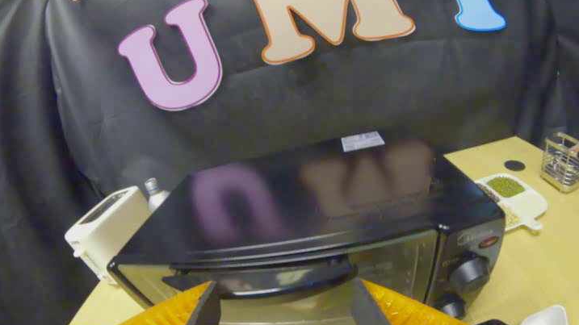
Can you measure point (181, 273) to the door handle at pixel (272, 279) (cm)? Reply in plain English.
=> Roughly 7.4cm in a straight line.
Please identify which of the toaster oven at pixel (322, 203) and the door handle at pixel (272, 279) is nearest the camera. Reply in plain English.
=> the door handle
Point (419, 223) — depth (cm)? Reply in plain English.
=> Somewhere near 14.1cm.
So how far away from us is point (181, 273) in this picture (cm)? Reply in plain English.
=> 16.3cm from the camera.
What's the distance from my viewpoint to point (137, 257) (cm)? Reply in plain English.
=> It's roughly 18.0cm from the lens.
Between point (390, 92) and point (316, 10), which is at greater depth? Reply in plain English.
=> It's point (390, 92).
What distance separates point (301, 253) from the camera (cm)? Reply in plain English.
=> Point (301, 253) sits about 14.7cm away.
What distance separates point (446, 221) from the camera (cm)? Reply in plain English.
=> 13.6cm or so.
